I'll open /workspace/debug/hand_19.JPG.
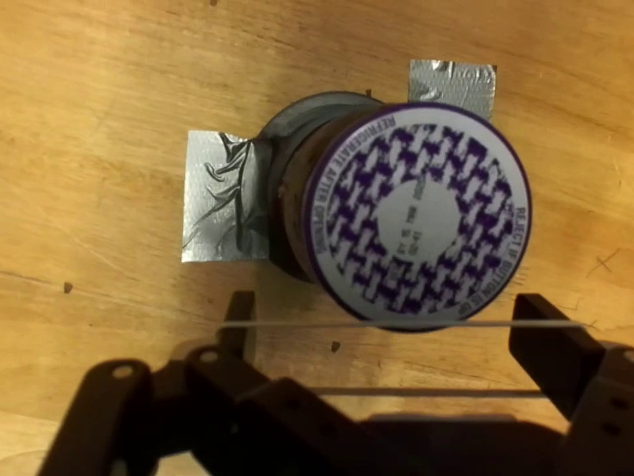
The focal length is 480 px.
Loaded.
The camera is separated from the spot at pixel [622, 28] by 10.6 inches.
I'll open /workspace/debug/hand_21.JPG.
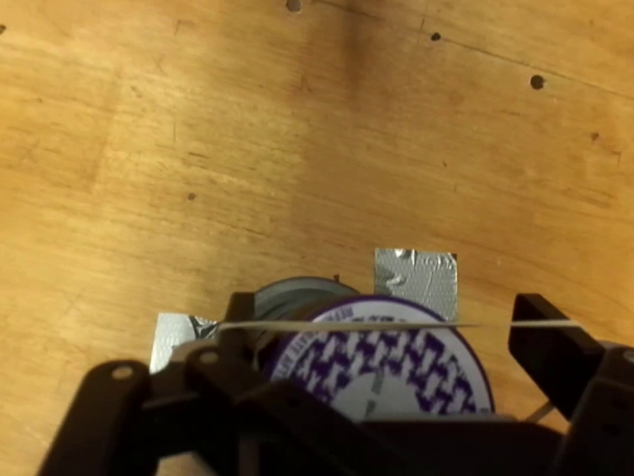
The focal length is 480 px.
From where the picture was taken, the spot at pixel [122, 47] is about 10.6 inches away.
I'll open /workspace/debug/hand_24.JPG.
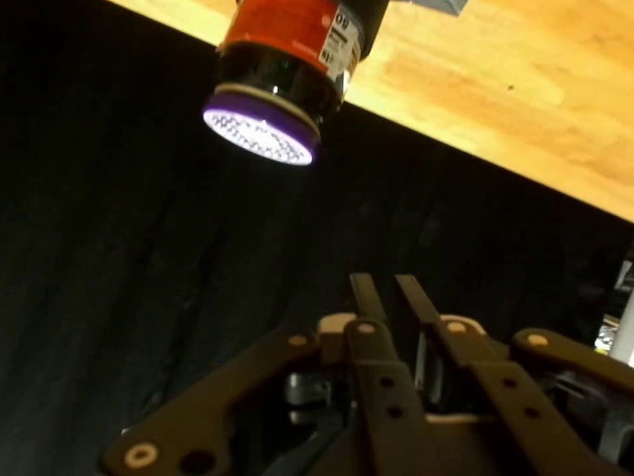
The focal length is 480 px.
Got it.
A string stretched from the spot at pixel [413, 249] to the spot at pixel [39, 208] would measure 24.9 inches.
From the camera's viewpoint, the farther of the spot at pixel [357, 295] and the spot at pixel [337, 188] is the spot at pixel [337, 188].
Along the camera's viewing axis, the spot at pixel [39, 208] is 30.1 inches out.
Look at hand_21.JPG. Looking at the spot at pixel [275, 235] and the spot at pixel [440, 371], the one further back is the spot at pixel [275, 235].
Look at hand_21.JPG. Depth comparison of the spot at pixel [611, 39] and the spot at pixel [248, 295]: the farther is the spot at pixel [611, 39].
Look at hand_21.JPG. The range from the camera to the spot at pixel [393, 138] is 11.2 inches.
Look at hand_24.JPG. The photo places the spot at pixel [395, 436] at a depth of 3.2 inches.
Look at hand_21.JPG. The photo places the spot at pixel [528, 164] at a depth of 11.6 inches.
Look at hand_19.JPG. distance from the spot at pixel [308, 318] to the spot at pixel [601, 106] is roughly 7.9 inches
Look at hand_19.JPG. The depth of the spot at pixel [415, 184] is 6.4 inches.
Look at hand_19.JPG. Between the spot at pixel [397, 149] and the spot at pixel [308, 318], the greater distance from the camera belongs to the spot at pixel [308, 318].
